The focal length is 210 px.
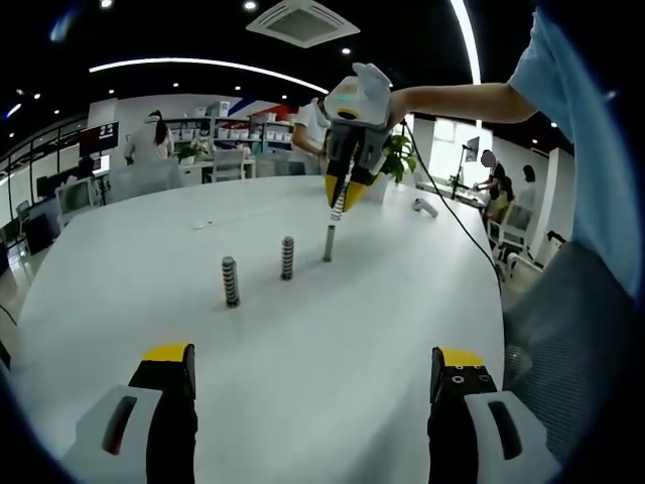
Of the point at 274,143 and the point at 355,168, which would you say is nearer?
the point at 355,168

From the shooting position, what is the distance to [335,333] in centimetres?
20.4

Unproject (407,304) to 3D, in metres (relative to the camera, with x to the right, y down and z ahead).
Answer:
(0.119, 0.071, 0.256)

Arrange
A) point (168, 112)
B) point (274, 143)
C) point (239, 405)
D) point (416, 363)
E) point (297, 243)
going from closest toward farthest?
point (239, 405), point (416, 363), point (297, 243), point (168, 112), point (274, 143)

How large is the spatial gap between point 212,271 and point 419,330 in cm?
28.2

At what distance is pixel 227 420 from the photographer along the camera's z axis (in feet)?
0.346

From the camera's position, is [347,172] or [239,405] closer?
[239,405]

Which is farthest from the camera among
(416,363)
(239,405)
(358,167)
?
(358,167)

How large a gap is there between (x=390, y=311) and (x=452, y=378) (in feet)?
0.599

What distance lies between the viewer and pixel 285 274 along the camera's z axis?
0.280 m

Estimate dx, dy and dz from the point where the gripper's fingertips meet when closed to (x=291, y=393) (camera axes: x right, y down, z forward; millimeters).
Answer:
(-24, 53, 23)

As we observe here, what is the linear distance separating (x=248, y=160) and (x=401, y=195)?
2432 millimetres

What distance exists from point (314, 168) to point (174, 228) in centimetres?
131.7

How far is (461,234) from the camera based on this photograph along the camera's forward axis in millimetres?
604

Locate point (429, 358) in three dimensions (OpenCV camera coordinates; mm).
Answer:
(114, 110, 174)

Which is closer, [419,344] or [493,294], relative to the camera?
[419,344]

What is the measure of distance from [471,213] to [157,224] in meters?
1.574

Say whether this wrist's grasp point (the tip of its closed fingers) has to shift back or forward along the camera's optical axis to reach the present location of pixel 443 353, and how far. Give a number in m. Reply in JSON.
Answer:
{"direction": "back", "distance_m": 0.025}

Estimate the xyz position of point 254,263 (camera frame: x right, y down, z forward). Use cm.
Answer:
(-9.4, 2.0, 30.9)

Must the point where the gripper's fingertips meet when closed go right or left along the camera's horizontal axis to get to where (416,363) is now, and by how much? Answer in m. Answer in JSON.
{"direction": "right", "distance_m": 0.093}

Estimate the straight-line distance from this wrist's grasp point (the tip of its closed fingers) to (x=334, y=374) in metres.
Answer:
0.064

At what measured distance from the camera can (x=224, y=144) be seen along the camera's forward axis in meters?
4.801

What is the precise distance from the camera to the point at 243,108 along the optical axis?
4.783 meters

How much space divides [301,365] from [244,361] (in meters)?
0.050

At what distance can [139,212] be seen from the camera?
1.591 ft

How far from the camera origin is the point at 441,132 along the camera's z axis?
425.1 centimetres

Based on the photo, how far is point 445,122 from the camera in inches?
160.10
